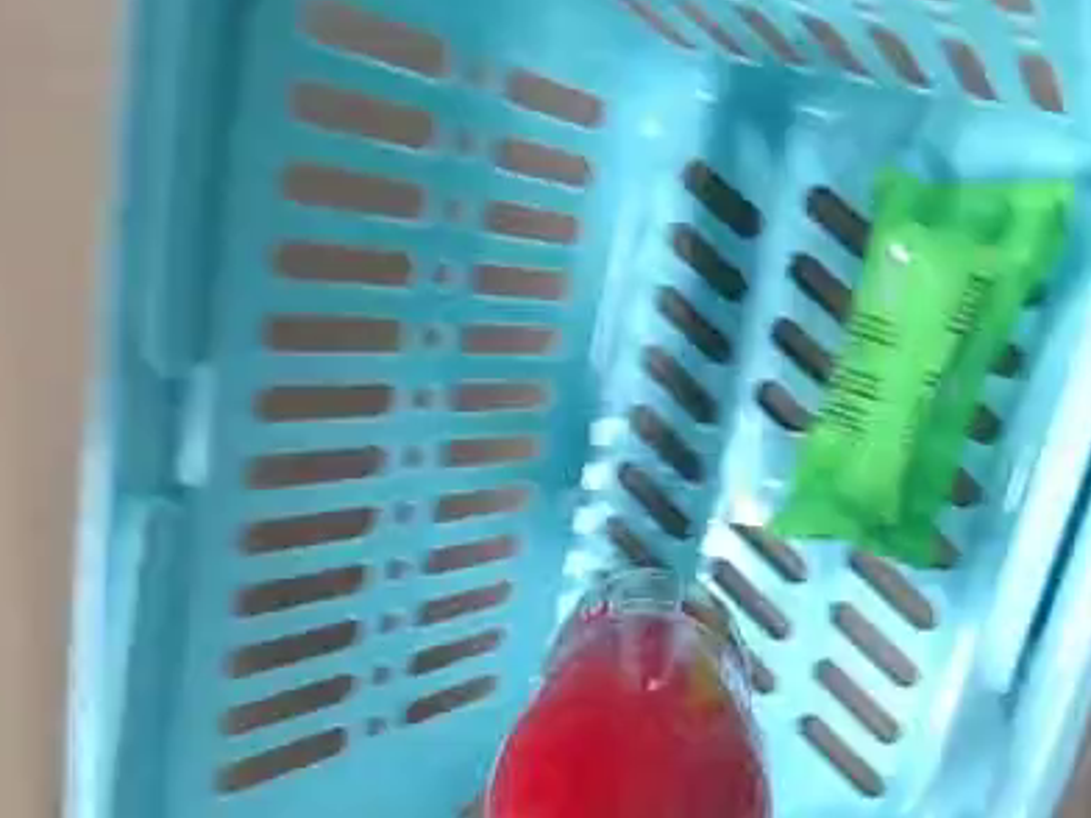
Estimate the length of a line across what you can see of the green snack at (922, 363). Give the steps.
Real size ≈ 11.4 cm
Edges: (864, 549), (979, 182)
Apparent size = √((979 - 864)² + (549 - 182)²) = 385 px
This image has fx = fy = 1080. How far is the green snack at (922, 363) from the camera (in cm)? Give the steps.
Distance from the camera = focal length × real size / apparent size = 1080 × 11.4 / 385 = 32.0 cm
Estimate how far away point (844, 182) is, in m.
0.345
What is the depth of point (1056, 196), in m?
0.297
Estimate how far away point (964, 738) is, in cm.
19.0
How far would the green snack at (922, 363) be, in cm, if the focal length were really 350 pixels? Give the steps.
Distance from the camera = focal length × real size / apparent size = 350 × 11.4 / 385 = 10.4 cm
